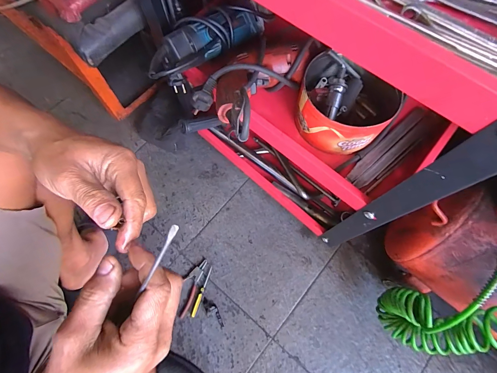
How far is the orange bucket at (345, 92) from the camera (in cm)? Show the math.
Edge pixels: (305, 69), (392, 121)
Actual span across the view ≈ 16.8 cm
Span in the image = √((392 − 305)² + (121 − 69)²) = 101 px
Focal length ≈ 270 px
Distance from the camera = focal length × actual span ÷ span in the image = 270 × 16.8 ÷ 101 = 44.9 cm
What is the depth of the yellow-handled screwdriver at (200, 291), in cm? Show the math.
Edge pixels: (210, 265), (192, 317)
Actual span across the view ≈ 13.5 cm
Span in the image = √((210 − 192)² + (317 − 265)²) = 55 px
Distance from the camera = focal length × actual span ÷ span in the image = 270 × 13.5 ÷ 55 = 66.3 cm
